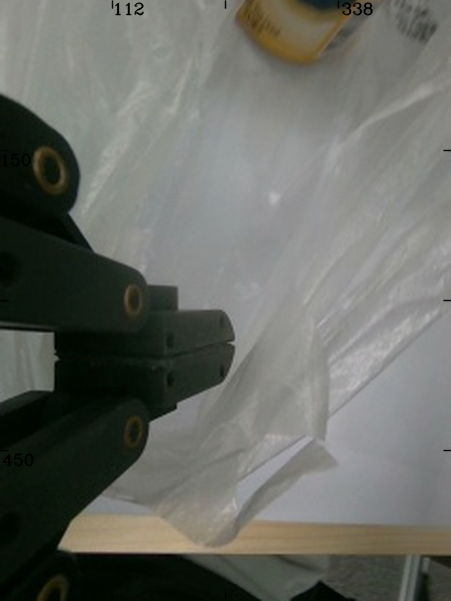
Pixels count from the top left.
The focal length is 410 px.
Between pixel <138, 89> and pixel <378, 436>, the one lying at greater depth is pixel <378, 436>.
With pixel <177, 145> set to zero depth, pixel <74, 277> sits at -4.3 inches.
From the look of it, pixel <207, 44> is 6.7 inches from the camera.
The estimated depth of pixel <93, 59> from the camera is 6.3 inches.
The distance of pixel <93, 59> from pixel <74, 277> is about 5.5 inches.
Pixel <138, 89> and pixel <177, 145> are 1.0 inches apart.
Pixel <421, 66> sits 8.1 inches from the camera.
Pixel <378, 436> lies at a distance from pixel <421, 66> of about 7.5 inches.
